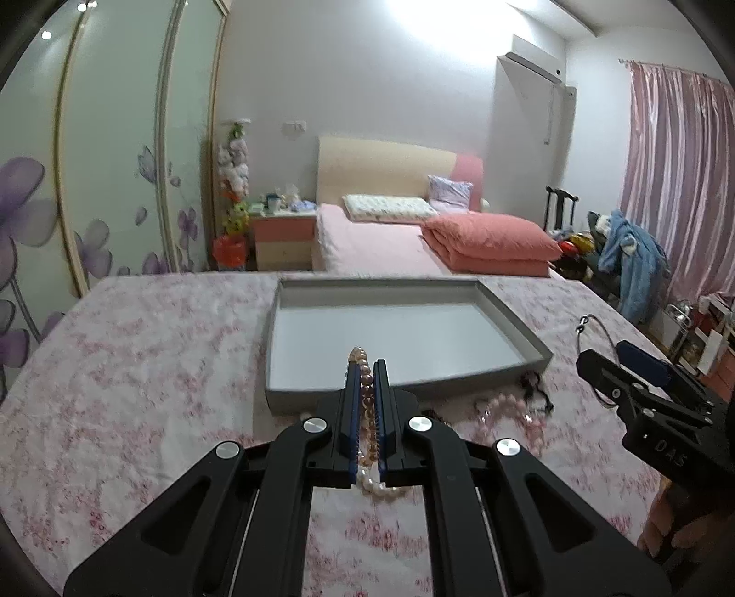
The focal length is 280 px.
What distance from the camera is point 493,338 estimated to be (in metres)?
0.374

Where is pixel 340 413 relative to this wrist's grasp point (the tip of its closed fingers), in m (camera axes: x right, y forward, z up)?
(-0.008, -0.044, -0.002)

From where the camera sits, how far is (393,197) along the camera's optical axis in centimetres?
218.8

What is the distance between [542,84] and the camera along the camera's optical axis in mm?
1953

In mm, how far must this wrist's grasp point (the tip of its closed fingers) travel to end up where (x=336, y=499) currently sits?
127

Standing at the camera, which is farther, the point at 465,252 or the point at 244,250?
the point at 244,250

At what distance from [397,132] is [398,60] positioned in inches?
27.15

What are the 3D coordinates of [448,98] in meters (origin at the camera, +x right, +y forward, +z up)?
(0.721, 1.974, 1.769)

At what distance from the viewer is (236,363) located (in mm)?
288

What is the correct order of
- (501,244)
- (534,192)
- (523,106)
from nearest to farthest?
(501,244), (523,106), (534,192)

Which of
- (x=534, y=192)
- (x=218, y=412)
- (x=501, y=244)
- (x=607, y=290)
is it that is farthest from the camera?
(x=534, y=192)

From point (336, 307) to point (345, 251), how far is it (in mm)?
1060

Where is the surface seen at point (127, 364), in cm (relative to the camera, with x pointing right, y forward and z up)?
(-29.2, 24.6, -8.0)

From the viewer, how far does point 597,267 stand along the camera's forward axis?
5.202 feet

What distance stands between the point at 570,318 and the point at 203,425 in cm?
60.3

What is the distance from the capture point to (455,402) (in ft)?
0.893

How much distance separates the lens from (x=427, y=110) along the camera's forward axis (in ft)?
6.595

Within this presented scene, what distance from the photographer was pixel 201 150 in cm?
162.5

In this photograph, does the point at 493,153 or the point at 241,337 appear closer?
the point at 241,337

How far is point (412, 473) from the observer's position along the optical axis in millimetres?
65

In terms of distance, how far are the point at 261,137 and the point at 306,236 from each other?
0.921 metres

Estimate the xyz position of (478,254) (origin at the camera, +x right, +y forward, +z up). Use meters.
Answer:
(0.540, 1.292, 0.216)

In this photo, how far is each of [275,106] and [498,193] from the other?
2221mm

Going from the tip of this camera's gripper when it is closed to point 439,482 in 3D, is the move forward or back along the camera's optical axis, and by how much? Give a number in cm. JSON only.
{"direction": "back", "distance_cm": 7.7}

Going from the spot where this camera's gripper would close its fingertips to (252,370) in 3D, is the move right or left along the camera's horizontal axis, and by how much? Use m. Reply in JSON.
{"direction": "left", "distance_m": 0.123}

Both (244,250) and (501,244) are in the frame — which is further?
(244,250)

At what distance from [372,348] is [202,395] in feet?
0.662
